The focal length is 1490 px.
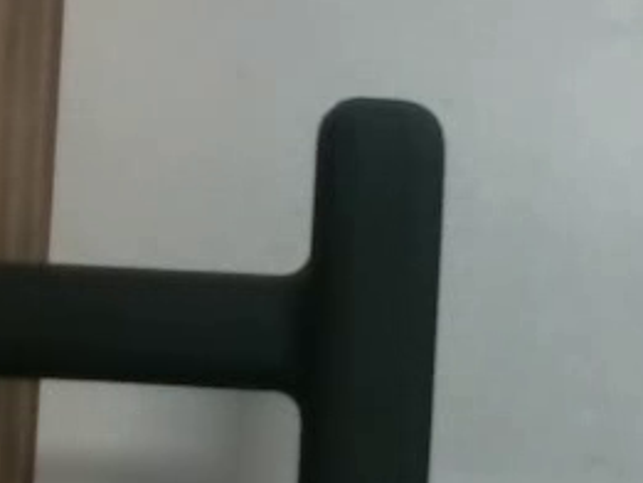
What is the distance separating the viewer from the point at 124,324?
5.97 inches

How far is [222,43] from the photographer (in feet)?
0.83

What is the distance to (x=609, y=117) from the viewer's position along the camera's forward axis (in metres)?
0.25

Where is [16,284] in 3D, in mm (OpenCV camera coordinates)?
(-32, 5, 155)

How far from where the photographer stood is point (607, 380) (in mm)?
244

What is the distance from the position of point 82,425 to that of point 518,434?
72mm

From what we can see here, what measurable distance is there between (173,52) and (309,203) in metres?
0.03

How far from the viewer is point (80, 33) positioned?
0.25 meters

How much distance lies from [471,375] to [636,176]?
0.04m

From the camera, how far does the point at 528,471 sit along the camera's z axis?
242 millimetres

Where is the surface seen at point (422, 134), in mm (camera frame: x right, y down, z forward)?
(10, -10, 145)

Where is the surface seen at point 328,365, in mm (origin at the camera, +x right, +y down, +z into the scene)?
(1, 12, 141)

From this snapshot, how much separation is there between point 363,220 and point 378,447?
0.02 meters

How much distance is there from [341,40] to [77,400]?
0.244 ft

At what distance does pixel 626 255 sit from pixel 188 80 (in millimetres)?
79

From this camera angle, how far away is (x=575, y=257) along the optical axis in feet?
0.81

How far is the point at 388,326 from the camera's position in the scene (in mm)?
141

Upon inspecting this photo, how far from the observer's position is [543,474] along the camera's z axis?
0.24 m
